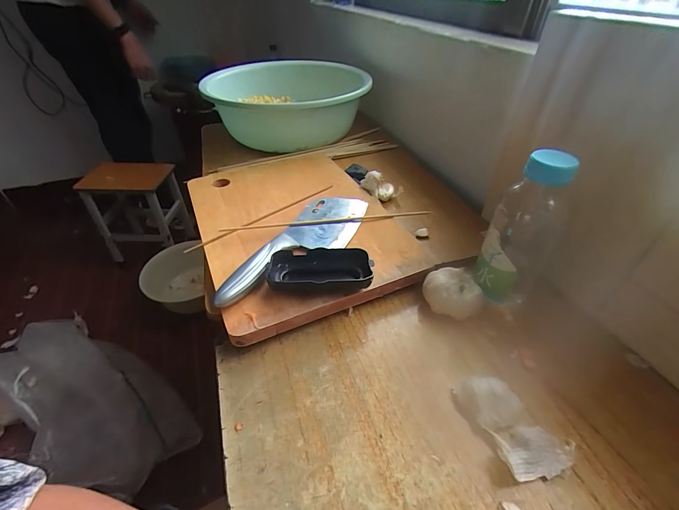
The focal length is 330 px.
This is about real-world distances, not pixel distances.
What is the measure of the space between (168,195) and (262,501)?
3.371 ft

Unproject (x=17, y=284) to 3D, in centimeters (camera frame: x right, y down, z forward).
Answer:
(-95.6, 8.9, 98.9)

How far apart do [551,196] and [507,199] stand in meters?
0.037

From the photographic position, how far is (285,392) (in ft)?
0.978

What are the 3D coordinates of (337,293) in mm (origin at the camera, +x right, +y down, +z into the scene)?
(-2, 40, 342)

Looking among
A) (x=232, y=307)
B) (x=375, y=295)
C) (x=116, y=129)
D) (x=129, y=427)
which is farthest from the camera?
(x=116, y=129)

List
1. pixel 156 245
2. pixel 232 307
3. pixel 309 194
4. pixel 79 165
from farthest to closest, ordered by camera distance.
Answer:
pixel 156 245, pixel 79 165, pixel 309 194, pixel 232 307

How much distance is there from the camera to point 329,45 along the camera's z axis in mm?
509

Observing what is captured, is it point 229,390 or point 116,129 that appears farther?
point 116,129

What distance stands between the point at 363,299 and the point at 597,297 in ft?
0.774

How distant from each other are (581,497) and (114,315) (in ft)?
3.639

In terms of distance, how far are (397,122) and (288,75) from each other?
0.214 m

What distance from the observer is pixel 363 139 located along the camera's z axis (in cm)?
60.4

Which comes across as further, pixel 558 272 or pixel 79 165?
pixel 79 165

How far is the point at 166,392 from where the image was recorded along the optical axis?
87.3 centimetres

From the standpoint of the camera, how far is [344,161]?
564 millimetres

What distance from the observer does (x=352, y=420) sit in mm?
281

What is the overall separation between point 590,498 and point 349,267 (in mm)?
262

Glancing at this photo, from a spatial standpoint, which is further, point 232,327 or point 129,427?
point 129,427

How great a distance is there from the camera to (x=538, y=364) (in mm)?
315

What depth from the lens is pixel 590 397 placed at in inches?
11.35

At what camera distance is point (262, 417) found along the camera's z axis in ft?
0.925

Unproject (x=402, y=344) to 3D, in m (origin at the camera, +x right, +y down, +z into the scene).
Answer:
(0.064, 0.091, 0.338)
